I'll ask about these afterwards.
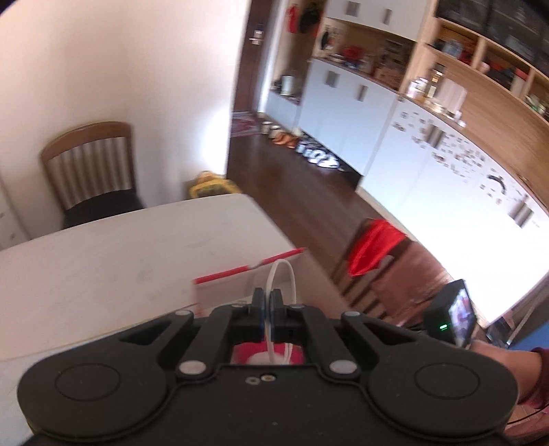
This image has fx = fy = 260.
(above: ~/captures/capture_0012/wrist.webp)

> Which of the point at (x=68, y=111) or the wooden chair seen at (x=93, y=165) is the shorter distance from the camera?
The closer one is the point at (x=68, y=111).
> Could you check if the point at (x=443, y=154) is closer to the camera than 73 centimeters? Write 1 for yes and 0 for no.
0
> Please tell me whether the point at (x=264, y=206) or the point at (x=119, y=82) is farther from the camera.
The point at (x=264, y=206) is the more distant one.
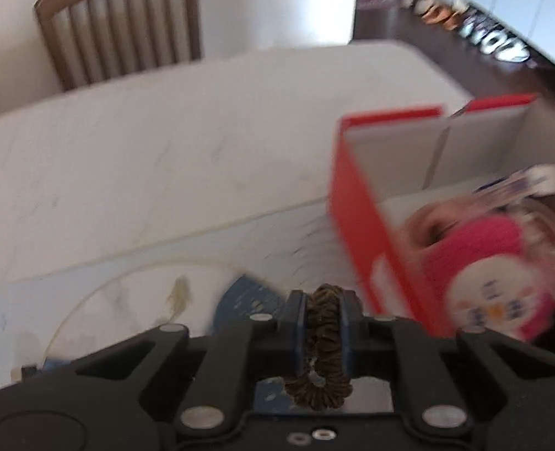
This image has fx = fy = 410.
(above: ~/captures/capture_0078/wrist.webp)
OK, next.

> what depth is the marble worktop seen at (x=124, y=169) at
That's 44.1 centimeters.
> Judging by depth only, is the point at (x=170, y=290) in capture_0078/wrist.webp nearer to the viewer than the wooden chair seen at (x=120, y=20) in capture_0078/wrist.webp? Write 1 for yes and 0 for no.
1
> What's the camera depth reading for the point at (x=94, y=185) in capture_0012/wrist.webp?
Somewhere near 103.0 centimeters.
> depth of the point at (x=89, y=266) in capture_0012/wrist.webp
Around 46.0 centimeters.
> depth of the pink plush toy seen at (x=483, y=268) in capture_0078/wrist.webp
That's 24.0 centimeters.
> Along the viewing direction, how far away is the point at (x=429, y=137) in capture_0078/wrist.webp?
33.9 centimeters from the camera.
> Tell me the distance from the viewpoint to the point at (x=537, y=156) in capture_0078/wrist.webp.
Depth: 35.0 centimeters.
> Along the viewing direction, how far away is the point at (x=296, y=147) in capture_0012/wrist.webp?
It's about 260.3 centimeters away.
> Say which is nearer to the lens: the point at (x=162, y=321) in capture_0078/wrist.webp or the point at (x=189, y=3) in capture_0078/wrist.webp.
Going with the point at (x=162, y=321) in capture_0078/wrist.webp.
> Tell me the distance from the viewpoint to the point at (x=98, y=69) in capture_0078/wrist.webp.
108.6 centimeters.
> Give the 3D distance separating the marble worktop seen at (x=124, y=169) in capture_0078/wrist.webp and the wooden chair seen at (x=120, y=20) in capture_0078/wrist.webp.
Roughly 82.6 centimeters.
